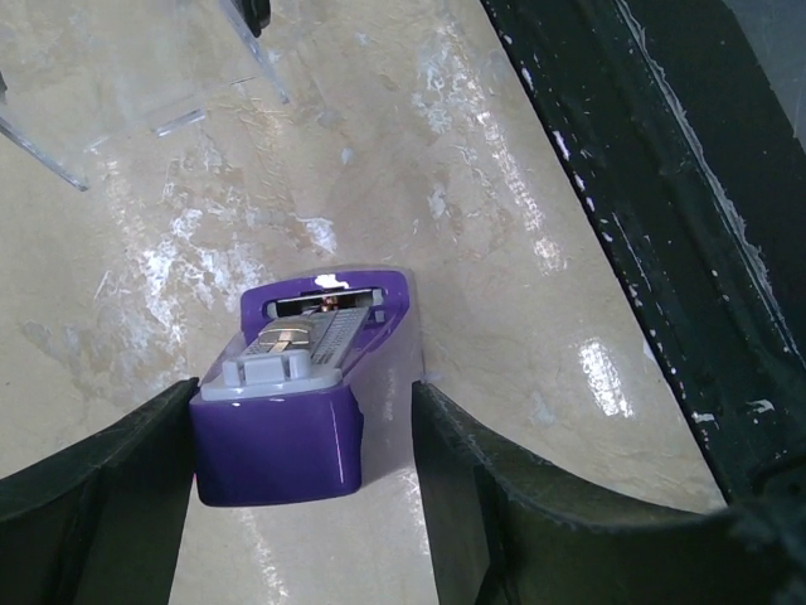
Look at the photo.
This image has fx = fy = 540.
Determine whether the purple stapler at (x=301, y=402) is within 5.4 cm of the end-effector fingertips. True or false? True.
